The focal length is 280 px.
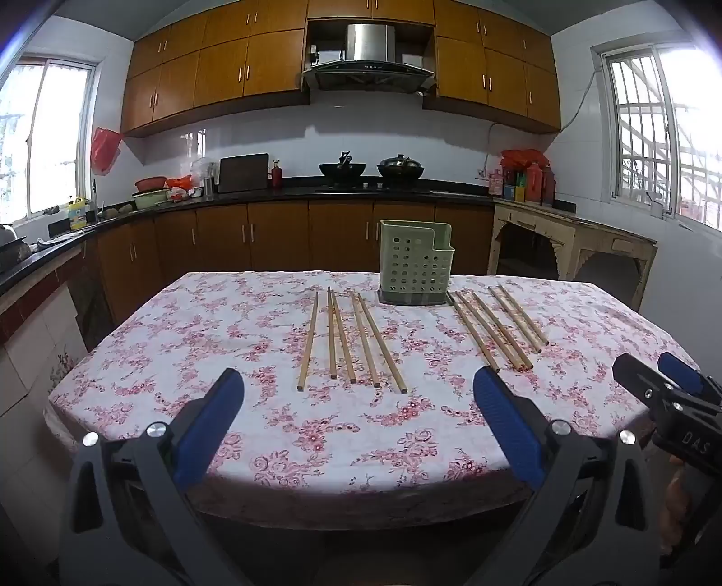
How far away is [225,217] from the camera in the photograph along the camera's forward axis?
61.39 inches

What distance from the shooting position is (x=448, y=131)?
1907 mm

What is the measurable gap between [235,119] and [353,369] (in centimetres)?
235.3

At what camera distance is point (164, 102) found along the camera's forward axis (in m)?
1.338

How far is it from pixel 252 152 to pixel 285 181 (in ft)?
1.278

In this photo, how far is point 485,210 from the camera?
1610 mm

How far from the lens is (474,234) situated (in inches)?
66.03

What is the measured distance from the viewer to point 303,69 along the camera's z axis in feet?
4.502

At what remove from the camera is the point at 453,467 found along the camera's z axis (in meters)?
0.203

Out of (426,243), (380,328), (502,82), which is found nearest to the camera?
(380,328)

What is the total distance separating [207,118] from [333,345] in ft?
7.863

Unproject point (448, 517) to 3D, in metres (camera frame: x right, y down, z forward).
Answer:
(0.095, 0.240, 0.216)

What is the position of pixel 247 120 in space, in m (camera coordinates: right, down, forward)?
(-0.921, -1.421, 1.805)

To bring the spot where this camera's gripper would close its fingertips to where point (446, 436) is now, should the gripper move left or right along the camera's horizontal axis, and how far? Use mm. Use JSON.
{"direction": "right", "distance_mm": 84}

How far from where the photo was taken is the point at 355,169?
5.489 ft

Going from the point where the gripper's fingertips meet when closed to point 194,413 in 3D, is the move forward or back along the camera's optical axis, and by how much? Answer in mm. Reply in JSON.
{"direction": "back", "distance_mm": 56}

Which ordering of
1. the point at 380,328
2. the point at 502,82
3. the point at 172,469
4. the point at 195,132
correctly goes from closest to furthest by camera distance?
the point at 172,469 → the point at 380,328 → the point at 502,82 → the point at 195,132

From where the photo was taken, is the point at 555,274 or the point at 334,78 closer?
the point at 555,274

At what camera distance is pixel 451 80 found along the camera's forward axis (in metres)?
1.424

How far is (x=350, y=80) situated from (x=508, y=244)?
62.87 inches

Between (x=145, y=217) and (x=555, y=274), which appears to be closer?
(x=555, y=274)

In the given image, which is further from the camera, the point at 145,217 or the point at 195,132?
the point at 195,132

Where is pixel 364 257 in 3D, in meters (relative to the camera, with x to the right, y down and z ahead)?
(0.028, -0.232, 1.719)

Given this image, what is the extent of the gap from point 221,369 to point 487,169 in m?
2.429

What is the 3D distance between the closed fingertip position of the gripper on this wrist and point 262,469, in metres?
0.159

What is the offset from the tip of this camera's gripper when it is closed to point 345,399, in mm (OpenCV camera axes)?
(-16, 79, 157)

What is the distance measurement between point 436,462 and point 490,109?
223.8cm
